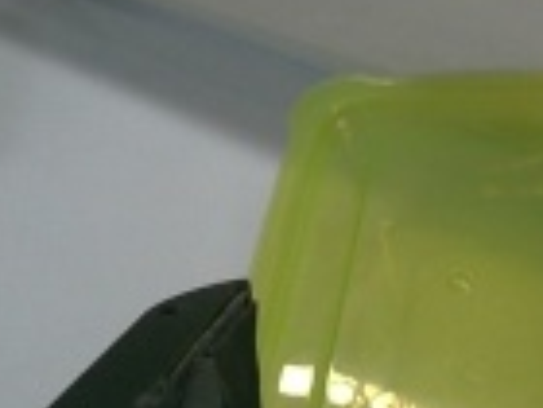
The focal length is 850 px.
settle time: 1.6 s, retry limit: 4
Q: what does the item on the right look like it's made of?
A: It looks like translucent plastic.
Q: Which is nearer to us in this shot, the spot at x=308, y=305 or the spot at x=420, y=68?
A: spot at x=308, y=305
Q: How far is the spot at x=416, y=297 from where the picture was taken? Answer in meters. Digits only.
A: 0.254
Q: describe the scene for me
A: A translucent yellow-green item with a rounded corner fills the right side, over a pale white-grey surface. A dark gripper part comes in from the bottom left and meets its edge, and a greyish band runs across the background.
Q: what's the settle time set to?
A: The settle time is 1.6 s.
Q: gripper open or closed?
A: Can't tell from this view
